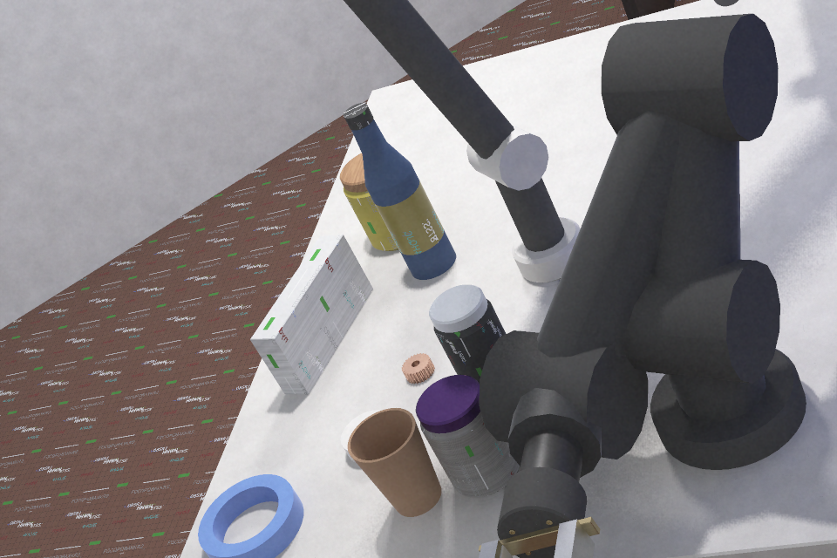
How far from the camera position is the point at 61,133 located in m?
3.71

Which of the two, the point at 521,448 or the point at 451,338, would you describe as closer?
the point at 521,448

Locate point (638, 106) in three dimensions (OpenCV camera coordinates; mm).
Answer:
(185, -145, 1117)

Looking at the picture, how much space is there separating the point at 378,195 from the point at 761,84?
0.55 meters

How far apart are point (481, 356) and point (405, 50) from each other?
0.31m

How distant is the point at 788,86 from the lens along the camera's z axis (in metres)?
1.62

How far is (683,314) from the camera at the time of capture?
1.11 m

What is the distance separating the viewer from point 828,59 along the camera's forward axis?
1.63 metres

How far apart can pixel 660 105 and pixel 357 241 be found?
70.9 centimetres

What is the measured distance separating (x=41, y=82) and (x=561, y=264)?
2502mm

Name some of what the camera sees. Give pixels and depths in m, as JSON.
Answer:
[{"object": "cup", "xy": [400, 468], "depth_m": 1.253}]

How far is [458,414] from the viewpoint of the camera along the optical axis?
1.22 metres

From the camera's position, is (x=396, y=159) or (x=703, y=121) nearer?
(x=703, y=121)

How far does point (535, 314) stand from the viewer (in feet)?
4.83

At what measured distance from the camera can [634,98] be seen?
1.12 m

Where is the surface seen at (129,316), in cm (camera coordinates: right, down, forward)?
(-78.4, 10.3, 360.4)

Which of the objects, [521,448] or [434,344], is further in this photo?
[434,344]

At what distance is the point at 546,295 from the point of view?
1491 mm
